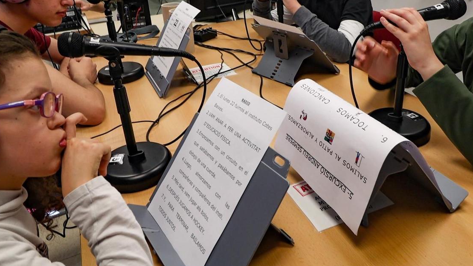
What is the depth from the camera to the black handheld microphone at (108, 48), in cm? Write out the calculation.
Edge pixels: (57, 50), (189, 52)
Real size parallel to the image plane ≈ 29.7 cm
Size in the image = sqrt((189 - 57)^2 + (52 - 50)^2) = 132 px
Focal length ≈ 390 px
Depth = focal length * real size / size in the image = 390 * 29.7 / 132 = 87.8 cm
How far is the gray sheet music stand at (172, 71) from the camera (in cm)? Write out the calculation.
Edge pixels: (192, 27), (155, 91)
Real size parallel to the image plane ≈ 27.6 cm
Size in the image = sqrt((192 - 155)^2 + (91 - 27)^2) = 74 px
Depth = focal length * real size / size in the image = 390 * 27.6 / 74 = 145.5 cm
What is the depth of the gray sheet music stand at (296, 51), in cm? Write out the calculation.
Edge pixels: (254, 17), (339, 73)
Real size parallel to the image plane ≈ 39.3 cm
Size in the image = sqrt((339 - 254)^2 + (73 - 17)^2) = 102 px
Depth = focal length * real size / size in the image = 390 * 39.3 / 102 = 150.3 cm
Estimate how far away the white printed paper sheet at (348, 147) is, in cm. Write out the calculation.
Edge pixels: (302, 80), (356, 233)
Real size parallel to the image plane ≈ 33.3 cm
Size in the image = sqrt((356 - 302)^2 + (233 - 80)^2) = 162 px
Depth = focal length * real size / size in the image = 390 * 33.3 / 162 = 80.2 cm
